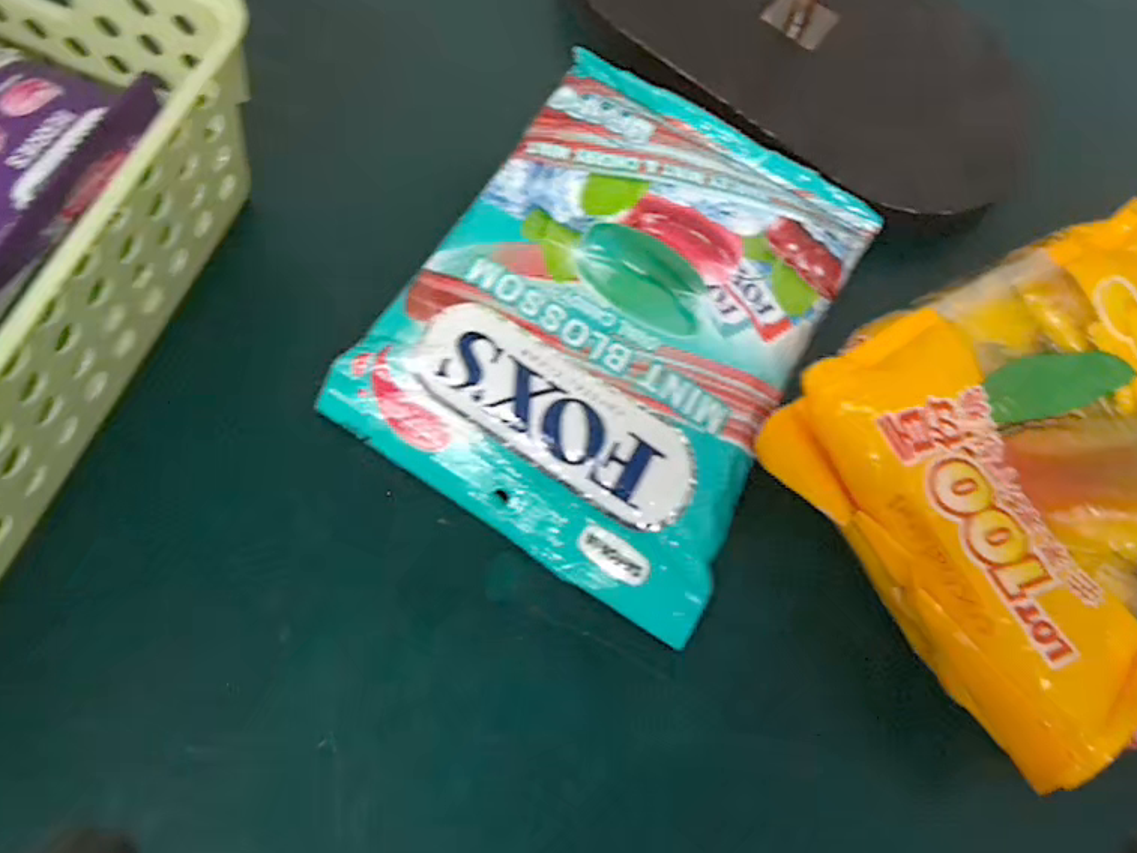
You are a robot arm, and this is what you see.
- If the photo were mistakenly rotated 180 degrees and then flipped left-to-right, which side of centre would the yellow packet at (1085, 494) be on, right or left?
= right
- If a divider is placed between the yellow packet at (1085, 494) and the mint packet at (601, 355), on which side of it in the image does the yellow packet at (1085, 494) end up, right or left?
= right
